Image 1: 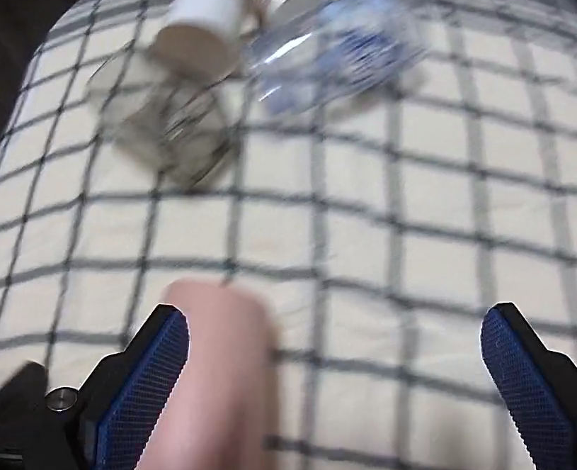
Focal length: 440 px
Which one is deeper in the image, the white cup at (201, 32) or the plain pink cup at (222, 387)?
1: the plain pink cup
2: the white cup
2
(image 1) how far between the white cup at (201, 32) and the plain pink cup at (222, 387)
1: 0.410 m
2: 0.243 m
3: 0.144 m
2
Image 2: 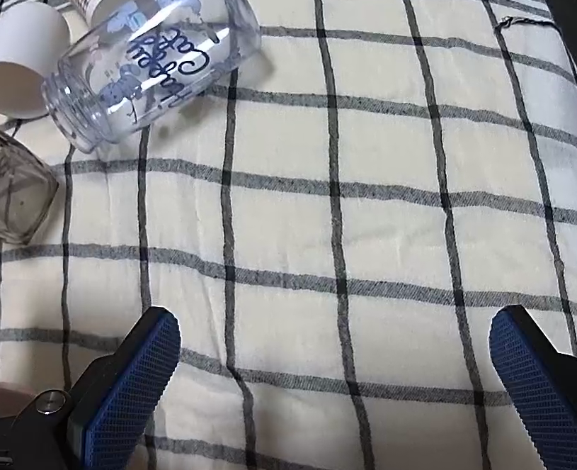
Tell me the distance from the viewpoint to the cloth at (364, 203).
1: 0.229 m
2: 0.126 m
1
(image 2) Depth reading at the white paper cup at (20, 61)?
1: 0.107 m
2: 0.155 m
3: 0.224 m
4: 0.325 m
3
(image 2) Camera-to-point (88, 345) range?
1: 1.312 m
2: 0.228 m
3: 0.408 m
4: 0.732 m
2
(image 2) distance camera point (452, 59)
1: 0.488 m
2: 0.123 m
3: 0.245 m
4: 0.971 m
3
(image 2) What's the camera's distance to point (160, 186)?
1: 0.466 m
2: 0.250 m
2
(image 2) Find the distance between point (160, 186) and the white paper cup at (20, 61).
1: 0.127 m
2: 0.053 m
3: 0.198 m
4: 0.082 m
1
